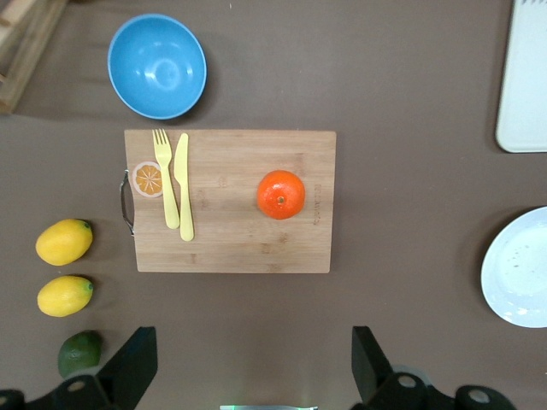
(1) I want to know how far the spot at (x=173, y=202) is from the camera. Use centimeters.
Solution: 53.1 cm
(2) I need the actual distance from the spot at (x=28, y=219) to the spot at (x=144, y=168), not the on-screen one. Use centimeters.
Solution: 22.7 cm
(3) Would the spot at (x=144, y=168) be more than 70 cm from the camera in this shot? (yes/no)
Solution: no
